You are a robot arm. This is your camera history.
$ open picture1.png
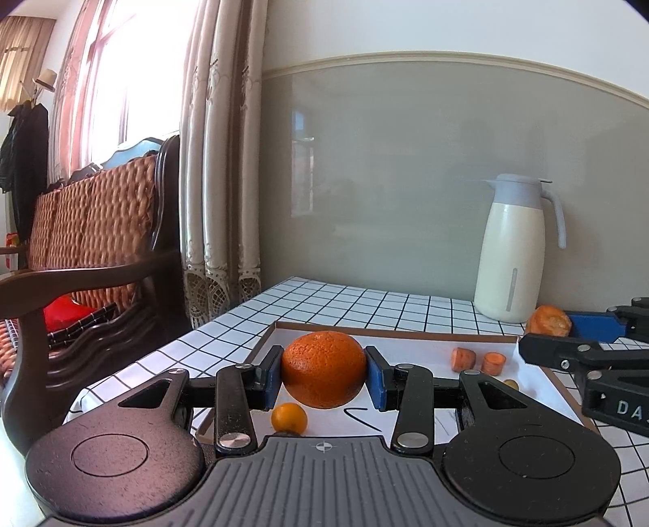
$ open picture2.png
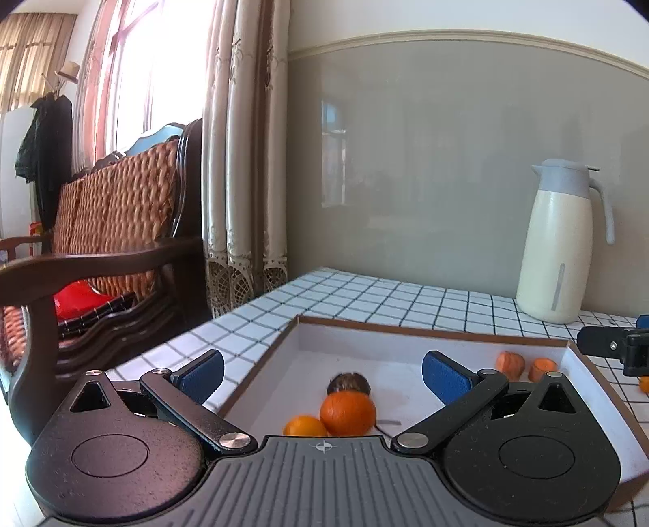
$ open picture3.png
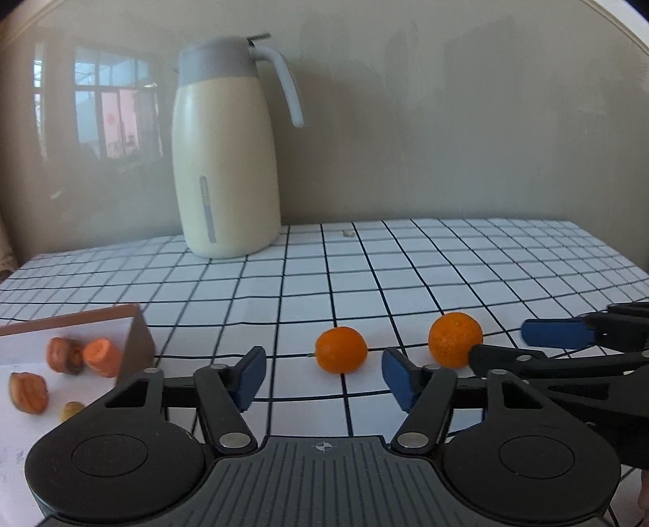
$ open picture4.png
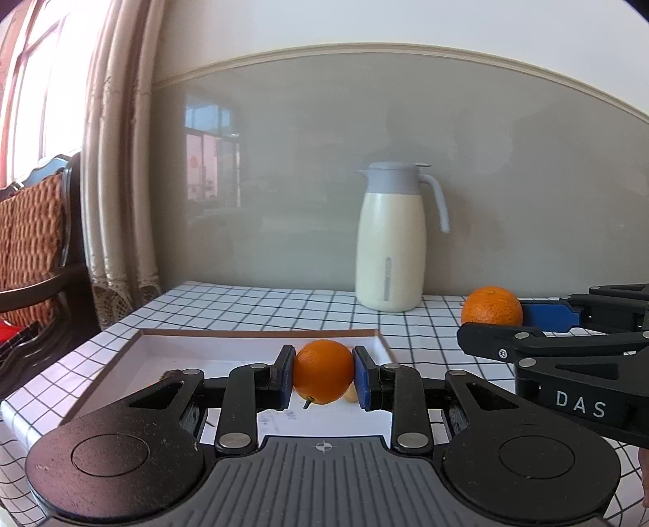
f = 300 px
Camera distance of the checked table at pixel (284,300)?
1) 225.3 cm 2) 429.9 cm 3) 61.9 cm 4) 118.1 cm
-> 3)
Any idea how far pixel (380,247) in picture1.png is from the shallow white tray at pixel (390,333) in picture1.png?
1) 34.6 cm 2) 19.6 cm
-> 1)
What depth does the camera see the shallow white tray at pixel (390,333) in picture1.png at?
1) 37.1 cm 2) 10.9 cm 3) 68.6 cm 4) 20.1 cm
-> 1)
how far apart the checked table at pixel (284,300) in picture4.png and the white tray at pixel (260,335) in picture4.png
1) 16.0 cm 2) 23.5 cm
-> 2)
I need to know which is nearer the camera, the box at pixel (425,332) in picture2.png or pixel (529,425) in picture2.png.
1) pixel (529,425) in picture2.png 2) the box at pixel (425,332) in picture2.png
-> 1)
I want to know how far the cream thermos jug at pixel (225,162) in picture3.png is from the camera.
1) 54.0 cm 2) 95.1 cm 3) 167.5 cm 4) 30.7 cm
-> 4)
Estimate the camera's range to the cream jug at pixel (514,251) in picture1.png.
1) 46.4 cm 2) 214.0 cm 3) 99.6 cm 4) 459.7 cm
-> 1)
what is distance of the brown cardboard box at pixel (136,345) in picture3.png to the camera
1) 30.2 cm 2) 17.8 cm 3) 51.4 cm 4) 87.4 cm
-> 2)
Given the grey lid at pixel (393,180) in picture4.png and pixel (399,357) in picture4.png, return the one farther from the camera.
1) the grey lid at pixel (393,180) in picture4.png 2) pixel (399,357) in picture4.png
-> 1)
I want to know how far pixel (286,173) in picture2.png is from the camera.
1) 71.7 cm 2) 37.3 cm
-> 1)
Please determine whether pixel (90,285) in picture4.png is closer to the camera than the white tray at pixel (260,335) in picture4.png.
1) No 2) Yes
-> 1)
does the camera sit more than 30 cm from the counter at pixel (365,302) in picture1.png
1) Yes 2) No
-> 1)
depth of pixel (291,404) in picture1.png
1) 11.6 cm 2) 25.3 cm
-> 2)
